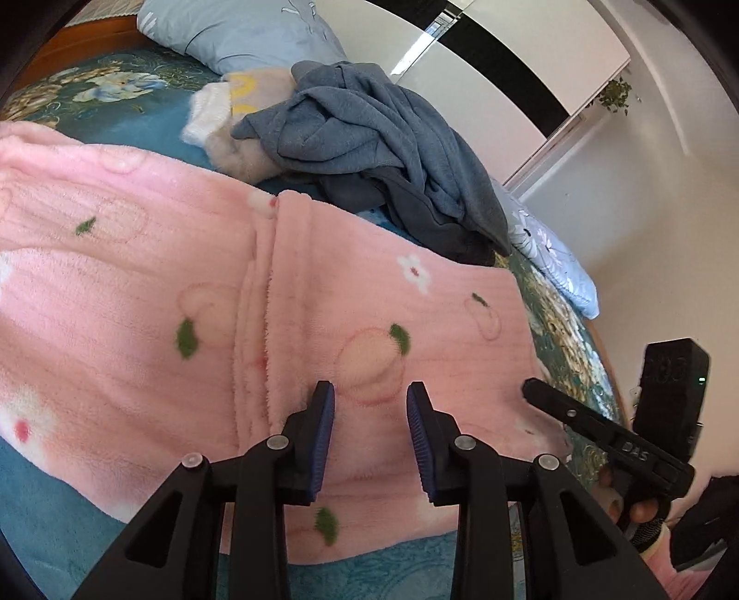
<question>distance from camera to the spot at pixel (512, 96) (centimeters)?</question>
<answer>About 120.8 centimeters.</answer>
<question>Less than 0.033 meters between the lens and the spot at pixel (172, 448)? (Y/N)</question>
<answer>N.</answer>
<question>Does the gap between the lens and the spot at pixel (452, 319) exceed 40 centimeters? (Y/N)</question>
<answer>N.</answer>
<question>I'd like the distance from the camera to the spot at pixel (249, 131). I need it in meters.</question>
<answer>About 0.197 meters.</answer>
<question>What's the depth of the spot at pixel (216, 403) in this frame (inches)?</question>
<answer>About 3.8 inches.</answer>
